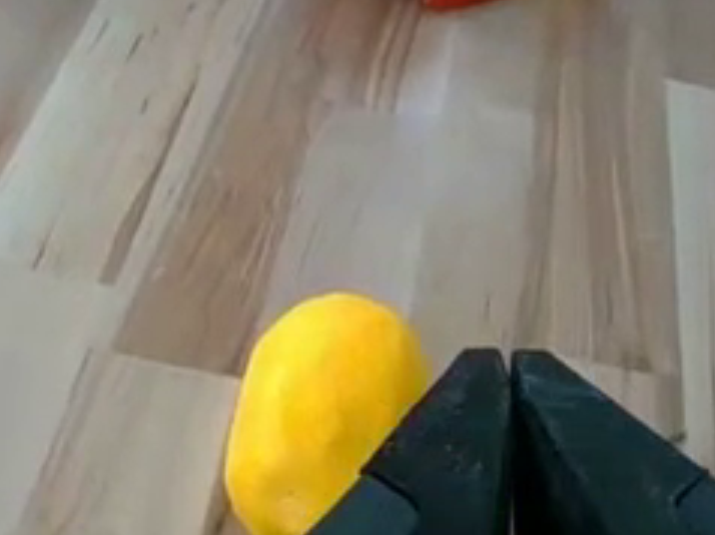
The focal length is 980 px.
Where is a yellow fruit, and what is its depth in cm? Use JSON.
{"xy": [319, 416], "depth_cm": 22.5}
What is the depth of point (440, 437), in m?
0.080
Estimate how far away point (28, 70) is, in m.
0.332
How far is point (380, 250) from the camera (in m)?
0.314
